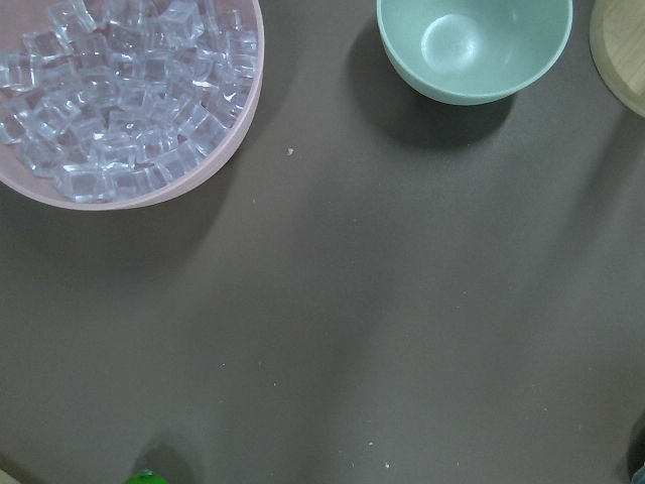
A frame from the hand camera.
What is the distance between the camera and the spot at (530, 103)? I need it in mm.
That's 369 millimeters.
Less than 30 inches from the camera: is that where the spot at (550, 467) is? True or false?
True.
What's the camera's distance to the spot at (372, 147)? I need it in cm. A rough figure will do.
It's 37 centimeters away.
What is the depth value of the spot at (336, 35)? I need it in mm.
Around 381 millimeters.
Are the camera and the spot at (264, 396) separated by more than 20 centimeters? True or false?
True.
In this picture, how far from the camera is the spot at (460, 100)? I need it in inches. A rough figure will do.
13 inches.
